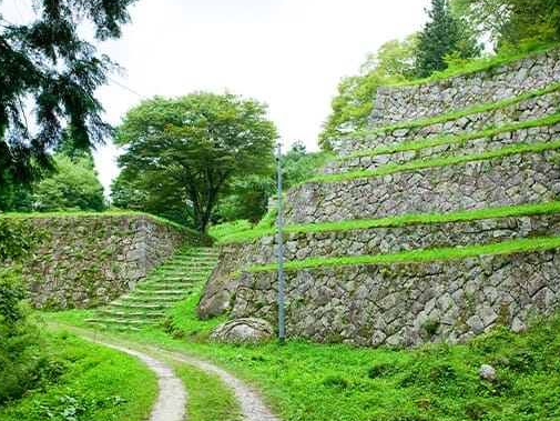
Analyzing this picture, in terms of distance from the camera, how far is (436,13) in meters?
28.2

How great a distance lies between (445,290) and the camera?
10.4 meters

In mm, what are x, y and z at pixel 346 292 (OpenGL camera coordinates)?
(1766, -2188, -11947)

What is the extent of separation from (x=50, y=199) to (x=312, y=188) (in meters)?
19.7

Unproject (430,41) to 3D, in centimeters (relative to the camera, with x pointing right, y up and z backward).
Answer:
(898, 1004, -2714)

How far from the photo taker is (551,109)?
14541 millimetres

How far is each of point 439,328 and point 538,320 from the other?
200cm

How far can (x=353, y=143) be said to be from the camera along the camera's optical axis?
739 inches

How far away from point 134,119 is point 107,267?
7904 mm

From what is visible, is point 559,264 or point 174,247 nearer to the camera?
point 559,264

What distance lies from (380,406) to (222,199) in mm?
27336

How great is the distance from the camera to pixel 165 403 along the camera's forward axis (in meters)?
6.82

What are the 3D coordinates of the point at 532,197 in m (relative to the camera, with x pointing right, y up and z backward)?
(6.82, 0.36, -12.28)

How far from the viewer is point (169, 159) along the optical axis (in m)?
23.7

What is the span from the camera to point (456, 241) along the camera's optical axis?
11.7 metres

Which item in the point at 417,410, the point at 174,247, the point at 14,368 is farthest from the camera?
the point at 174,247

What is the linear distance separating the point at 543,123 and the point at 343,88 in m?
16.8

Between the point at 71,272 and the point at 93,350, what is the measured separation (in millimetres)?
11816

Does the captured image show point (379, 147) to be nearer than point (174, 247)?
Yes

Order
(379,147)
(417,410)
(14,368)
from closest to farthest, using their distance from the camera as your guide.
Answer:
(417,410) < (14,368) < (379,147)

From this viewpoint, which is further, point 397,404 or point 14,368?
point 14,368

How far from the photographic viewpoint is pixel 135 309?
17314mm

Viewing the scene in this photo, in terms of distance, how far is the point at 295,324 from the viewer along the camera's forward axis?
12439 mm
